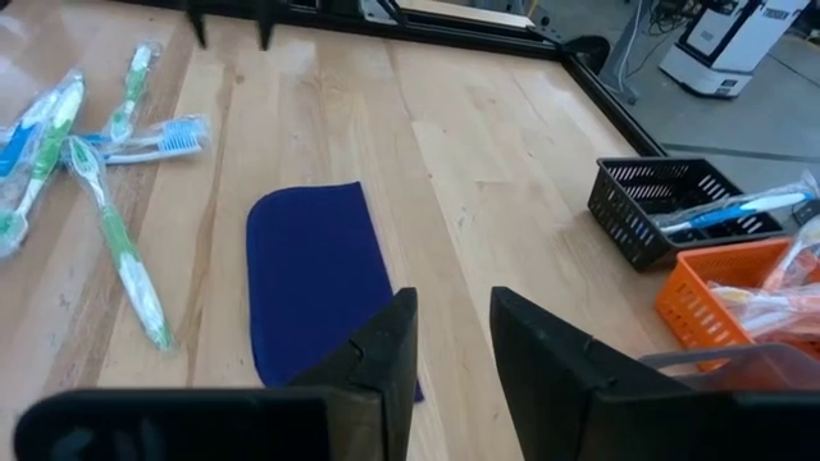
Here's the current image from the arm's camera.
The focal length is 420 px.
Input: What is the current distance between the fingertips and the green-and-white toothbrush at (83, 160)?
(A) 330 mm
(B) 133 mm
(C) 210 mm
Output: (A)
Input: State the gripper-frame displacement from the fingertips to the green toothbrush at (121, 123).
(A) right 246 mm, down 22 mm and forward 246 mm
(B) left 246 mm, down 22 mm and forward 246 mm
(C) right 246 mm, up 22 mm and forward 246 mm
(D) left 246 mm, up 22 mm and forward 246 mm
Output: (D)
Input: How far in front of the end effector tip, along its axis, is the black bin at (645, 187)?
(A) 333 mm
(B) 156 mm
Output: (A)
Input: Looking at the gripper, is the black bin at (645, 187) off to its left or its right?
(A) left
(B) right
Output: (B)
